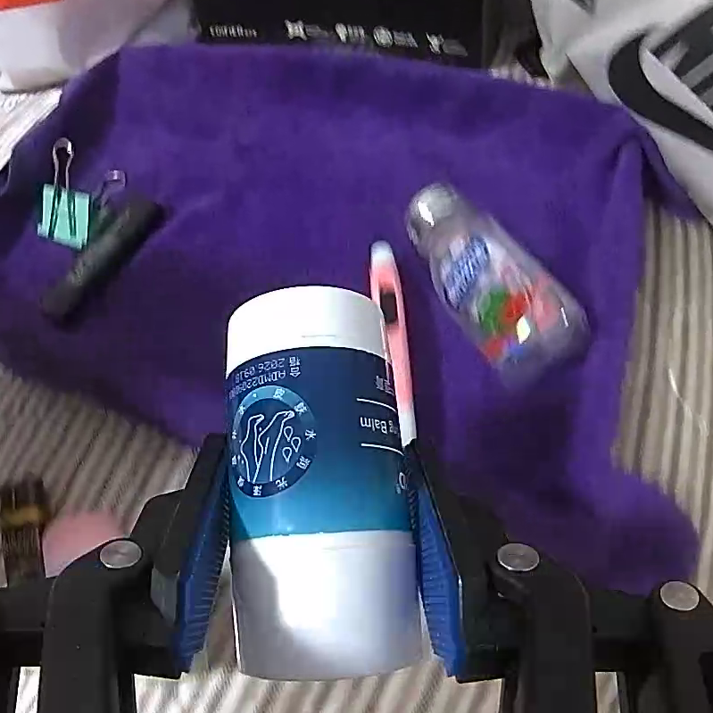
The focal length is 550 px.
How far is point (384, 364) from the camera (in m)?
0.11
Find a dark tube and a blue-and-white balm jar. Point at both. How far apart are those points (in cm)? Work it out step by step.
Dark tube: at (21, 526), depth ≈ 18.3 cm
Blue-and-white balm jar: at (314, 446), depth ≈ 9.3 cm
Gap in the image plane ≈ 13.3 cm
Depth gap = 18.3 - 9.3 = 9.0 cm
Total distance = √(gap in the image plane² + depth gap²) = √(13.3² + 9.0²) = 16.1 cm
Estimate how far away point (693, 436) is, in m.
0.17
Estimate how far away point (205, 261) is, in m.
0.25
